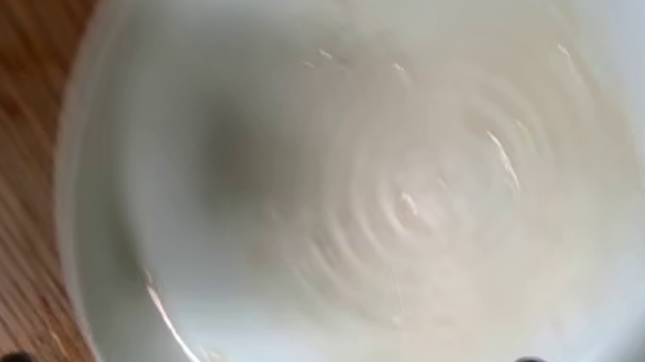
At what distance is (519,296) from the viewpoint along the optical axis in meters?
0.181

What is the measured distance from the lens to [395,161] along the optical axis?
16.2 centimetres

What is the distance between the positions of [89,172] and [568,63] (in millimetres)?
125

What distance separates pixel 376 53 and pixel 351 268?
0.057 m

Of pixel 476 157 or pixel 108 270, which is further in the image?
pixel 476 157

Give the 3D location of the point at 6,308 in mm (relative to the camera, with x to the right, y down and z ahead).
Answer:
(-78, 31, 145)

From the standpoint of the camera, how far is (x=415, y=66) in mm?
158

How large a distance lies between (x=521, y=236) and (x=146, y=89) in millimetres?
109

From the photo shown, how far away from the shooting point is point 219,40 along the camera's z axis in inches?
5.63

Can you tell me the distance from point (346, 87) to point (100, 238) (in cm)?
7.0

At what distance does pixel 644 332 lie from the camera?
0.189 metres

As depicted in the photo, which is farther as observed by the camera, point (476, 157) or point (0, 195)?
point (476, 157)

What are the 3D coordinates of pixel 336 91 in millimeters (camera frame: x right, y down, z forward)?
(3, -22, 154)

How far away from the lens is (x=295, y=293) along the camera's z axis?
164 millimetres

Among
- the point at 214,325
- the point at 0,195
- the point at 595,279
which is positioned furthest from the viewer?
the point at 595,279

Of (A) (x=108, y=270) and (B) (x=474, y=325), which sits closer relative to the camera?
(A) (x=108, y=270)

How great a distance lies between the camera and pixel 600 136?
0.175 metres

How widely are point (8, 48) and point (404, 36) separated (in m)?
0.094

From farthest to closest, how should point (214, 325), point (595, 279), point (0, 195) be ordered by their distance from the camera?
point (595, 279) > point (214, 325) > point (0, 195)

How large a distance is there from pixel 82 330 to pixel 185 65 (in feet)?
0.237

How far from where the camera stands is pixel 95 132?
0.442 ft

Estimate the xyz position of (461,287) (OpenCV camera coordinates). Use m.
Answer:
(0.038, 0.030, 0.176)

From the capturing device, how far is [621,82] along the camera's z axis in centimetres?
17.1
